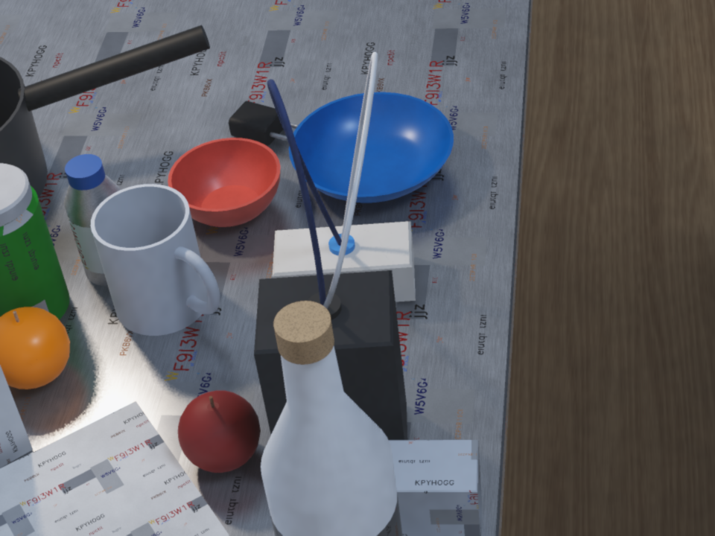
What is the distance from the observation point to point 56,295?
1197 millimetres

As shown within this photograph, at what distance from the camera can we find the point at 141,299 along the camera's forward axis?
45.90 inches

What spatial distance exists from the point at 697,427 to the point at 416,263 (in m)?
1.056

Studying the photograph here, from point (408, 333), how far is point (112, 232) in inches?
9.98

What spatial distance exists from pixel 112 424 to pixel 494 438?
28.8 centimetres

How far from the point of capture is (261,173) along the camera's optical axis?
1.305 meters

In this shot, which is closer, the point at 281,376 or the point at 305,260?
the point at 281,376

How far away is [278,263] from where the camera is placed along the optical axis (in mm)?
1181

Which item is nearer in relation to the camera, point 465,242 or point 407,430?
point 407,430

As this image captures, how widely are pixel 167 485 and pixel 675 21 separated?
2.070 metres

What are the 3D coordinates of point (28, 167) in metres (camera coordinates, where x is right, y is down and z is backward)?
(-0.292, -0.089, -1.308)

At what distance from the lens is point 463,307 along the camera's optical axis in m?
1.184

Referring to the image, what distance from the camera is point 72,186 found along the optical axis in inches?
46.53

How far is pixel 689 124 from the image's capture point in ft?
8.706

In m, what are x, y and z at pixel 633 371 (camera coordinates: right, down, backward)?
(0.420, 0.158, -2.242)

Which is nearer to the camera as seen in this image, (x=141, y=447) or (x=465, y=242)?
(x=141, y=447)

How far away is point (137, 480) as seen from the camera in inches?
42.27

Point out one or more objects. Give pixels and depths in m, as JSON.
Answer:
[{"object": "bowl", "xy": [391, 150], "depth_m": 1.330}, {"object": "charger", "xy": [257, 123], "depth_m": 1.348}]
